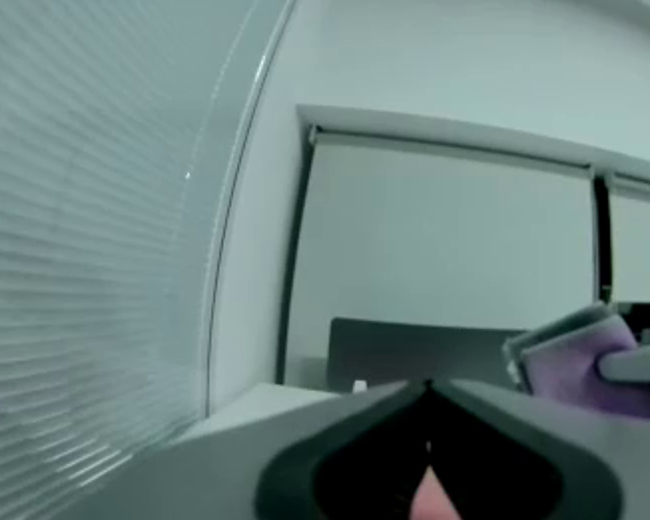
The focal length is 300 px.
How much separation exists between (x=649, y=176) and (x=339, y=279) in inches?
62.31

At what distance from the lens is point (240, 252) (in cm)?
92.2

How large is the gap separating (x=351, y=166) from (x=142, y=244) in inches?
33.55

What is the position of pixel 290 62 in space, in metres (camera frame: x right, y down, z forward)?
(-0.161, -0.710, 0.994)

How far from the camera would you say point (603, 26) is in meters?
0.86

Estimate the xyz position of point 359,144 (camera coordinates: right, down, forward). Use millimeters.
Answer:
(132, -486, 1208)

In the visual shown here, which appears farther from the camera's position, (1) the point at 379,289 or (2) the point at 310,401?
(1) the point at 379,289

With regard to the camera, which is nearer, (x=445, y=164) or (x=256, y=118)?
(x=256, y=118)

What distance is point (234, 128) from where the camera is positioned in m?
0.82

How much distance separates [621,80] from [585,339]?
5.266ft

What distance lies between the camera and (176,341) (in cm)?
71.1

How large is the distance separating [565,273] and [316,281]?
3.402 feet

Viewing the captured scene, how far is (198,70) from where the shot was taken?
0.62 meters

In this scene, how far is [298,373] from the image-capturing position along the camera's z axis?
3.885ft

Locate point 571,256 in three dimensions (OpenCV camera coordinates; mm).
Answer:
(1016, 0, 983)

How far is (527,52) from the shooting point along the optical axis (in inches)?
37.32

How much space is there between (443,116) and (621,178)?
3.177 feet

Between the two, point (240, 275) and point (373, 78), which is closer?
point (240, 275)

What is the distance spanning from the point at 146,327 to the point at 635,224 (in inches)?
74.33

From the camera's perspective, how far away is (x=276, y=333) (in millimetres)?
1262

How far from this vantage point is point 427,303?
1.10m
